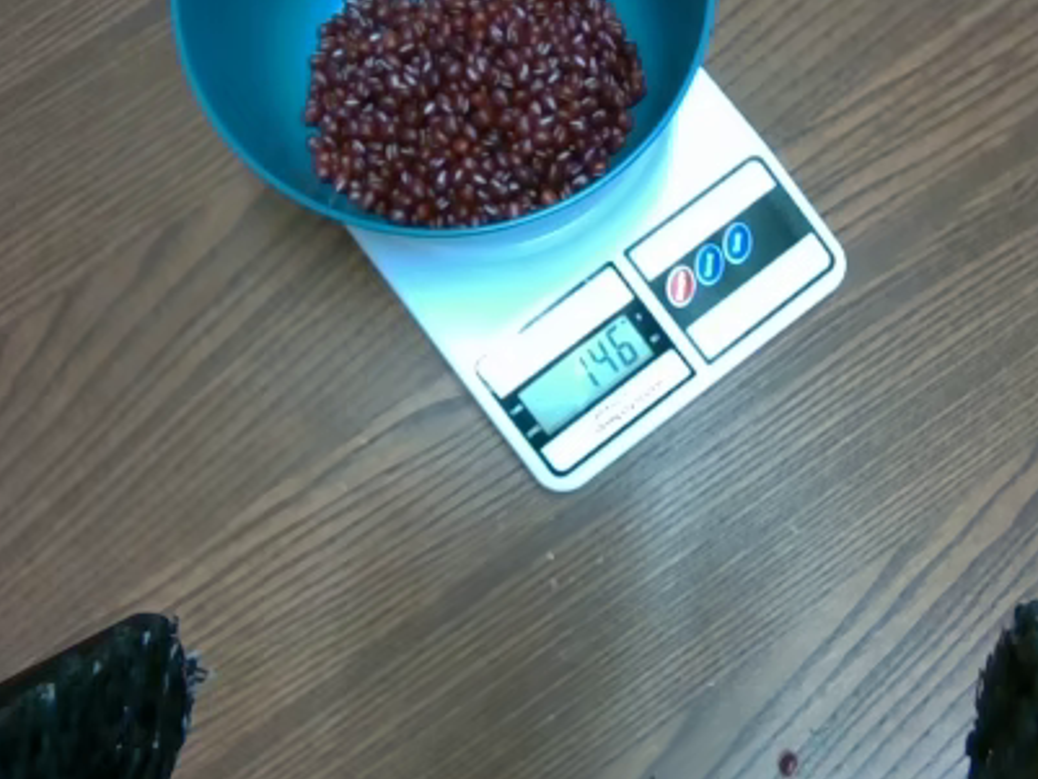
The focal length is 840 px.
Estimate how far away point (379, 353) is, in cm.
34.6
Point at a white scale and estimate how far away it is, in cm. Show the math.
Location: (591, 314)
Edge pixels: (454, 368), (762, 140)
Span in pixels = √((762 - 454)² + (368 - 140)²) = 383 px
Real span ≈ 15.3 cm
Depth = focal length · real span / span in pixels = 840 · 15.3 / 383 = 33.6 cm
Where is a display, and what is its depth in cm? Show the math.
Location: (591, 368)
Edge pixels: (533, 414), (639, 334)
Span in pixels = √((639 - 533)² + (414 - 334)²) = 133 px
Real span ≈ 5.2 cm
Depth = focal length · real span / span in pixels = 840 · 5.2 / 133 = 32.8 cm
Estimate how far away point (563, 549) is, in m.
0.34
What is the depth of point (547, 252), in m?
0.33
